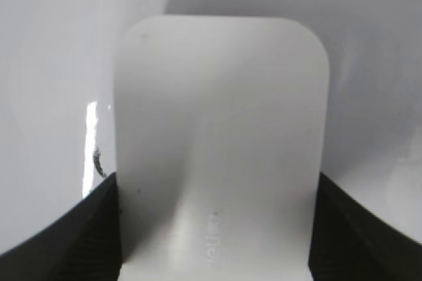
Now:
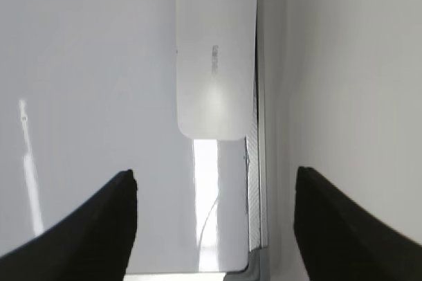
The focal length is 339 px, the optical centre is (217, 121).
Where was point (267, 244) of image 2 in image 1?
out of view
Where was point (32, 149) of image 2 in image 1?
out of view
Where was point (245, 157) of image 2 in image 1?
out of view
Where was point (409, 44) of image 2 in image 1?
out of view
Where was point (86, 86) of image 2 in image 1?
out of view
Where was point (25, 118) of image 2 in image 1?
out of view
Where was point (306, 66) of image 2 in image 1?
out of view
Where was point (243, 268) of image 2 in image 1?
out of view
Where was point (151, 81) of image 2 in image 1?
out of view
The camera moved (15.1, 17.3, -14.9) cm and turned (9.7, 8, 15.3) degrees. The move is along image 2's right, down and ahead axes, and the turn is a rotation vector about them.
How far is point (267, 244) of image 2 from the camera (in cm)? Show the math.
Same point in image 1: out of view, so can't triangulate
Depth by eye ≈ 32.1 cm
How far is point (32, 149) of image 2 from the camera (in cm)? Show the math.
Same point in image 1: out of view, so can't triangulate
Depth by eye ≈ 32.3 cm
